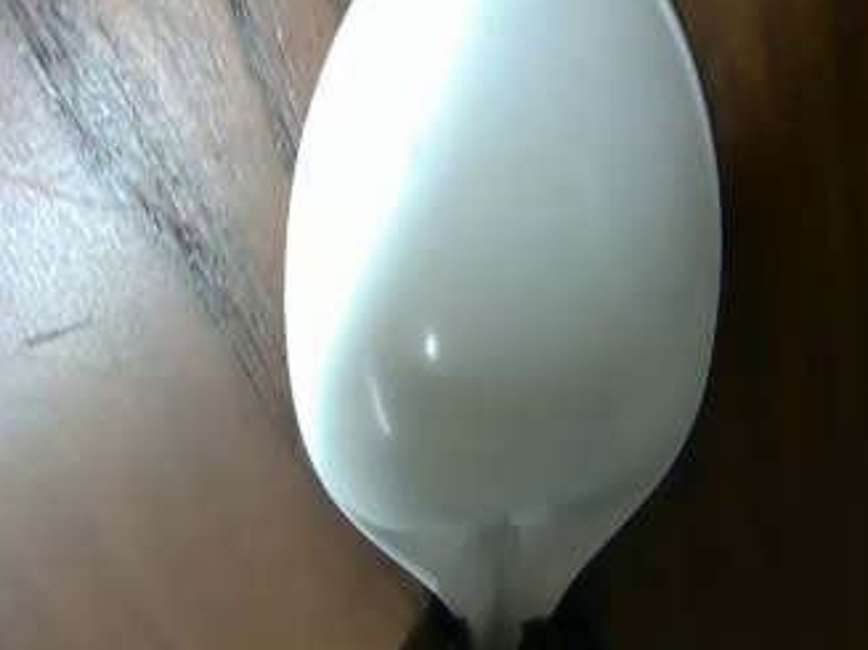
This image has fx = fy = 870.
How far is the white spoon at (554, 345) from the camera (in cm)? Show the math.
Real size ~ 3.7 cm
Opposite edges: (288, 332), (707, 353)
Apparent size = sqrt((707 - 288)**2 + (353 - 332)**2) = 420 px
Distance from the camera = focal length * real size / apparent size = 870 * 3.7 / 420 = 7.7 cm
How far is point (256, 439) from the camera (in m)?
0.08
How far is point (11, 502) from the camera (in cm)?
8.7
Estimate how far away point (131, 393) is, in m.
0.08
